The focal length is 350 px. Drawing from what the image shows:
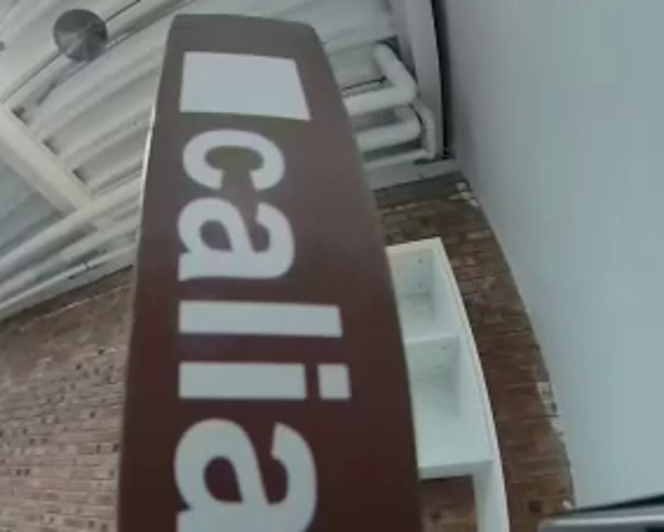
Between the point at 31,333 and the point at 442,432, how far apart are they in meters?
2.36

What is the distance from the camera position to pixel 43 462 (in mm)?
1140

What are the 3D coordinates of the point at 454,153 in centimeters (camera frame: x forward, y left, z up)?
(177.4, -57.2, 53.2)

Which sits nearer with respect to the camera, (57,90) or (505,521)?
(505,521)

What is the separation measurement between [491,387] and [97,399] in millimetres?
1636

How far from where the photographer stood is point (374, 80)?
5.703 ft

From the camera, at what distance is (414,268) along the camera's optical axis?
1.18 metres

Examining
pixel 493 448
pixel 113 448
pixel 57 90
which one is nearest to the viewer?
pixel 493 448

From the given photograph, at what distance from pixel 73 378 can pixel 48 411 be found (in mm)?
244

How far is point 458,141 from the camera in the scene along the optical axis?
5.472ft

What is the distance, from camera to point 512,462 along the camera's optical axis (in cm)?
95.9

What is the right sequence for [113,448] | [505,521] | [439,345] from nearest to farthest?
[505,521] → [439,345] → [113,448]

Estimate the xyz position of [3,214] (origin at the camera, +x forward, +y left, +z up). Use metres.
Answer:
(1.716, 2.013, 0.505)

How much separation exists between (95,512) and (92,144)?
184.6 centimetres

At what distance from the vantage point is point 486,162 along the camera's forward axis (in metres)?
1.43

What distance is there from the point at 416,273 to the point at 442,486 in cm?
65.6

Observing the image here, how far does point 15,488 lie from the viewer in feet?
3.46

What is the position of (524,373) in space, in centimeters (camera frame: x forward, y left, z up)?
(112.3, -63.5, -30.5)

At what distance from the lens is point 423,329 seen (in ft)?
3.90

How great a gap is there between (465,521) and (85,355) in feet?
6.04

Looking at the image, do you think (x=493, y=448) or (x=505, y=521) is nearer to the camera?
(x=505, y=521)

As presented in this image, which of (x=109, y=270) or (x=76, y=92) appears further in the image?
(x=109, y=270)

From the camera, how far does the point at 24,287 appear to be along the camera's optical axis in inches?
68.05
